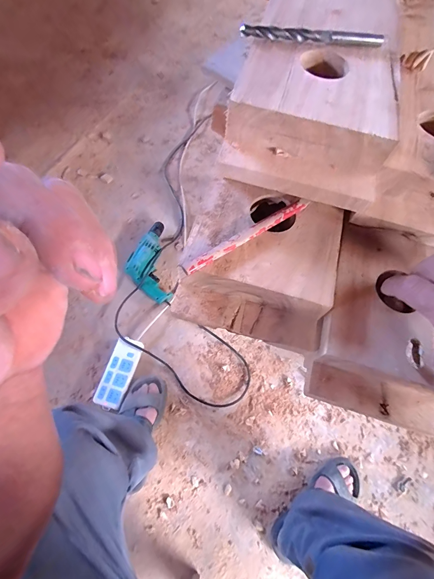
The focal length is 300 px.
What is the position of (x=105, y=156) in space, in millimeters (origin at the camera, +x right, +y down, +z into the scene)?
(-485, -578, 1297)

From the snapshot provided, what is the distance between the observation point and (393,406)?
10.51 inches

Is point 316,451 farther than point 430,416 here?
Yes

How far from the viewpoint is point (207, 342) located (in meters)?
0.926

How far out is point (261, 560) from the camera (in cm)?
71.2

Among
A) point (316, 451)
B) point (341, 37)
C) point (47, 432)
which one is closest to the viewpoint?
point (47, 432)

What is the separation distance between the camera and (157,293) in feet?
3.121

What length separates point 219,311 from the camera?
0.905 feet

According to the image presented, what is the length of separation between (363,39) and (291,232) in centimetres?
18.9

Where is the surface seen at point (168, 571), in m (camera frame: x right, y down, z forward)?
(-0.111, 0.649, 0.689)

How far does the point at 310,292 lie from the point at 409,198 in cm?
14.6

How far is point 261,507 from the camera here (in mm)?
761

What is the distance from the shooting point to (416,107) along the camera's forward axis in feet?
1.004

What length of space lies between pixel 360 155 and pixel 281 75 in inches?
3.78

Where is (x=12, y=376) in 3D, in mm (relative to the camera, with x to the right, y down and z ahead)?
(-113, 48, 166)

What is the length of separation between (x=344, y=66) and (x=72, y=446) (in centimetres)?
48.1

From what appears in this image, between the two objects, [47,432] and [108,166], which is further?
[108,166]

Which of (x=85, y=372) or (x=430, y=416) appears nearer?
(x=430, y=416)

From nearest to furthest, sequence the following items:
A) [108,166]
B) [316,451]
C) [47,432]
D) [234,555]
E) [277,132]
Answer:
[47,432], [277,132], [234,555], [316,451], [108,166]

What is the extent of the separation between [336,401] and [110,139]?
4.688 ft

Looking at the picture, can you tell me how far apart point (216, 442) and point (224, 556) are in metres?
0.242

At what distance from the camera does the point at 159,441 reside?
31.38 inches

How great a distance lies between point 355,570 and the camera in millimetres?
366
